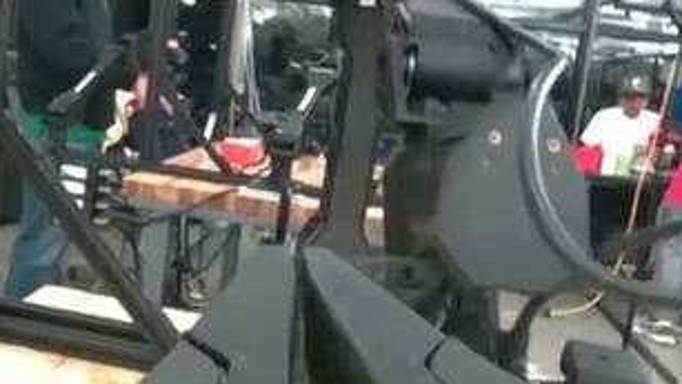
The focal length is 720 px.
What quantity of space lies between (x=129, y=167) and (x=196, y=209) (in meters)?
0.233

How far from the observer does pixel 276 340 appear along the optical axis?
74mm

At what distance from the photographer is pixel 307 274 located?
9.5 cm

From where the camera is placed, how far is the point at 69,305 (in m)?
0.830

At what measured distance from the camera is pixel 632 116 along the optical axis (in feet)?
13.233

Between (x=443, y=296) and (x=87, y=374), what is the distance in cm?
45.5

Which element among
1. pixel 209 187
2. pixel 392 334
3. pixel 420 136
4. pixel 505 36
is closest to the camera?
pixel 392 334

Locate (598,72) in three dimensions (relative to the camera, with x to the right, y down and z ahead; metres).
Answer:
(1.447, -0.690, 4.322)

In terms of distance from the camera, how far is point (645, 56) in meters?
4.302

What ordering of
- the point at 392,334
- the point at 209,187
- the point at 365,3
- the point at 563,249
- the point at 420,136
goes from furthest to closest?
the point at 209,187, the point at 365,3, the point at 420,136, the point at 563,249, the point at 392,334

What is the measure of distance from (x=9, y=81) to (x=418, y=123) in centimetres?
52.0

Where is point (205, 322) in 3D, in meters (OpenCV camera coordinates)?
(-0.015, 0.014, 0.077)

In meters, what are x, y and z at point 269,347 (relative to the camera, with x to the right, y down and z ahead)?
(-0.007, 0.016, 0.073)

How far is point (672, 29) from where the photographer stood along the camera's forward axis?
14.063ft

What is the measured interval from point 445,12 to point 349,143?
0.241 m

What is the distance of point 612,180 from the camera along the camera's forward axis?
3.972 metres

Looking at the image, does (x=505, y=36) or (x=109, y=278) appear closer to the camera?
(x=505, y=36)

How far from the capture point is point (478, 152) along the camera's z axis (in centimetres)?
32.6

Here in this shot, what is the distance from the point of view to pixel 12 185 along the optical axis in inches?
28.62

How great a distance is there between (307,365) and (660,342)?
4.134 m

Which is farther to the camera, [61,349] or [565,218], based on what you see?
[61,349]

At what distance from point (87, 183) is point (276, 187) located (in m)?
0.504

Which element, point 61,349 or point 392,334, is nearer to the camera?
point 392,334
